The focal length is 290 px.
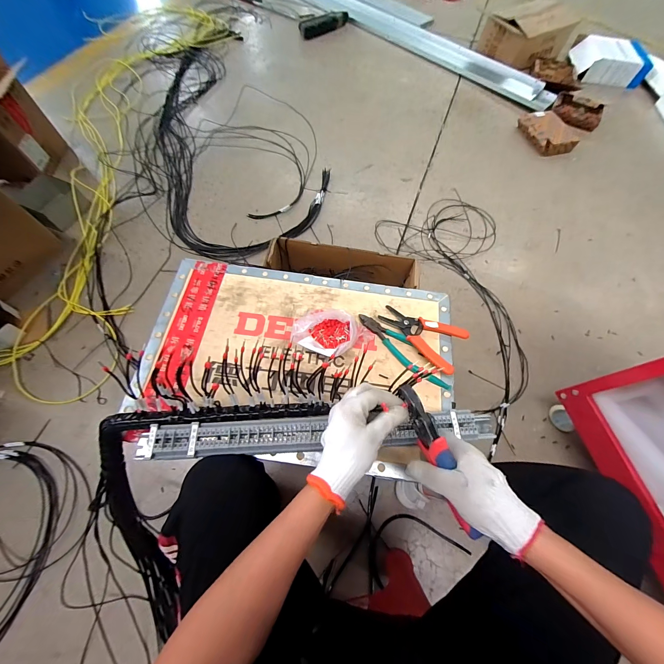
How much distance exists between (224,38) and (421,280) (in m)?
1.96

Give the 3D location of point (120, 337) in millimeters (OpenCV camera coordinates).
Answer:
(-623, 15, 865)

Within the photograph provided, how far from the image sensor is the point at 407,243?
3.625ft

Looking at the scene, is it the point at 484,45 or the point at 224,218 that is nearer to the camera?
the point at 224,218

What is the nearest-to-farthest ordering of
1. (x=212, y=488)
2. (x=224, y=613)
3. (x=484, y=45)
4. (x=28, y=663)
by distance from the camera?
(x=224, y=613)
(x=212, y=488)
(x=28, y=663)
(x=484, y=45)

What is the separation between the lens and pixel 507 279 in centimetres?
108.3

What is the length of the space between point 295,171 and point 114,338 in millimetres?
935

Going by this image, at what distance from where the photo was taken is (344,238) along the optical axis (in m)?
1.09

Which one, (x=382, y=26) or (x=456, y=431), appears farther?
(x=382, y=26)

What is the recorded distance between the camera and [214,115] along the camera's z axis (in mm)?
1429

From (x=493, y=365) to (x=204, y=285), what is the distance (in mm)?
866

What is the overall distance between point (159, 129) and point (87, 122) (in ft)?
1.07

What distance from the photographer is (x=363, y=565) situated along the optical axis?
687 mm

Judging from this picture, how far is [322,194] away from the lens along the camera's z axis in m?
1.19

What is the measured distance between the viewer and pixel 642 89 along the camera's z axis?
177.1cm

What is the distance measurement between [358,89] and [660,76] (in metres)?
1.79

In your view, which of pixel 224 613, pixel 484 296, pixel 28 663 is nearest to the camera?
pixel 224 613

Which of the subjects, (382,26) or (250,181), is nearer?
(250,181)

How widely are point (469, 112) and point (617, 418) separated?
162.4 cm

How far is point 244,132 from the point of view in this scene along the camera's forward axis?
131.0 centimetres

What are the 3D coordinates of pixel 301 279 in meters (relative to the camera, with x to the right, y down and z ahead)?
(-0.057, -0.099, 0.553)

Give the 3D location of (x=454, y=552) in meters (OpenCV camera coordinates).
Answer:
(0.301, 0.543, 0.721)

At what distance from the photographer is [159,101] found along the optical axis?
1402 mm
